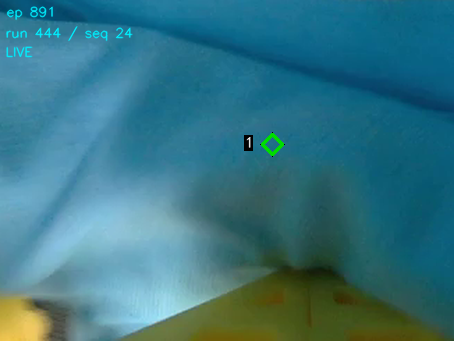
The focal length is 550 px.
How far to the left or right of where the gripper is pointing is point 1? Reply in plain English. Measured sideways from the fingers, the position of point 1 is 0.6 centimetres left.
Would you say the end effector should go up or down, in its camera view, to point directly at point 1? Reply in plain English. In the gripper's camera frame, the direction toward point 1 is up.
